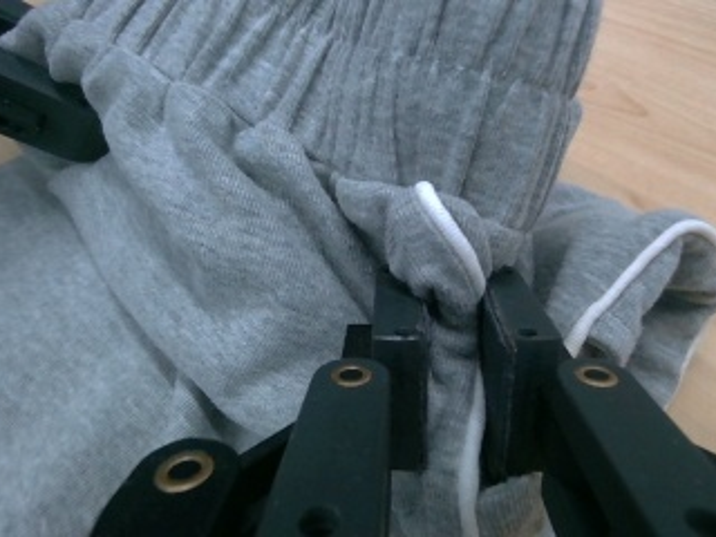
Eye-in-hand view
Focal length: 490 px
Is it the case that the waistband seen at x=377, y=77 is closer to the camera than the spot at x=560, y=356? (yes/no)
no

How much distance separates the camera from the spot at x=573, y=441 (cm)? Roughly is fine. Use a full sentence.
In this image, the depth of the spot at x=573, y=441 is roughly 6 cm.

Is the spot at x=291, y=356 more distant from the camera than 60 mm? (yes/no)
yes

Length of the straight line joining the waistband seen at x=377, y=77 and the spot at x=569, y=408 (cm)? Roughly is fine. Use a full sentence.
distance from the waistband seen at x=377, y=77 to the spot at x=569, y=408 is roughly 8 cm

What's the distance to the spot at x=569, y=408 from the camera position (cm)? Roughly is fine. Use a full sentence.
The distance from the camera to the spot at x=569, y=408 is 6 cm.

